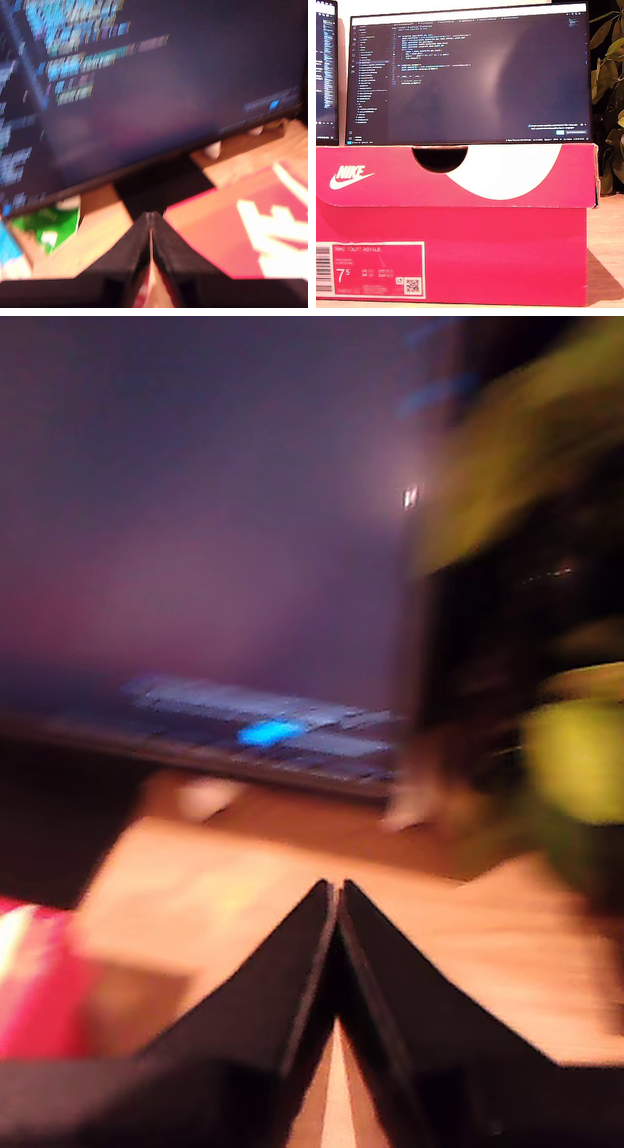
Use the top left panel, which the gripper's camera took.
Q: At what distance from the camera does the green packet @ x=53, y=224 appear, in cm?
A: 52.3 cm
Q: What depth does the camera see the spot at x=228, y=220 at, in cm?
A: 38.7 cm
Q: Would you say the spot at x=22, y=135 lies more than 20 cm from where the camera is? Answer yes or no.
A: Yes
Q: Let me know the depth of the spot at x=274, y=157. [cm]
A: 63.7 cm
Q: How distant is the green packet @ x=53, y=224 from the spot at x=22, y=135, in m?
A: 0.222 m
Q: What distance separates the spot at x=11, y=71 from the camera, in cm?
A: 32.4 cm
